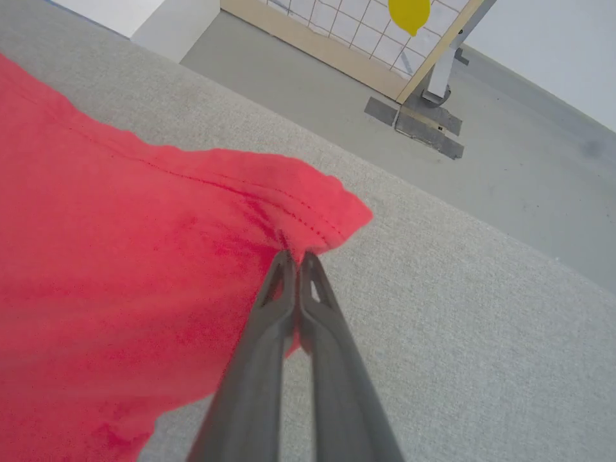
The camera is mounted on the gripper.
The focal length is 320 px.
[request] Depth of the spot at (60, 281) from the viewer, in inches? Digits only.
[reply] 6.3
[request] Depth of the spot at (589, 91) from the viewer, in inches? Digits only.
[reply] 29.2
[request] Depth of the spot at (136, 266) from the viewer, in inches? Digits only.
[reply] 6.8
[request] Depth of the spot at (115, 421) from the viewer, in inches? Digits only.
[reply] 5.9
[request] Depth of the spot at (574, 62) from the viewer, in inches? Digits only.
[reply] 27.5
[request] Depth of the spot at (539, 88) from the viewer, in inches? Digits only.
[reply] 30.7
